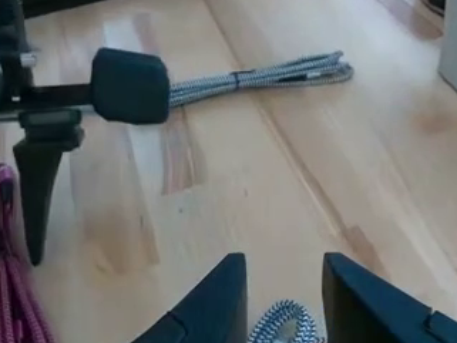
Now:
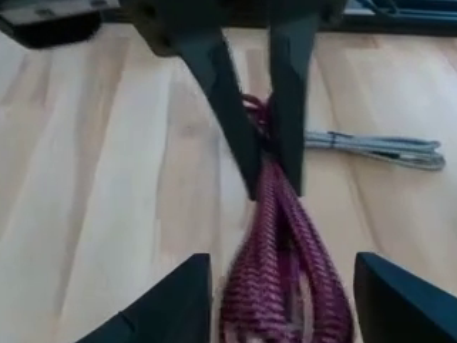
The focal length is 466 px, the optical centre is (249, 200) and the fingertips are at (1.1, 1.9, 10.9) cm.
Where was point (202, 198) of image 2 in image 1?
[119, 170]
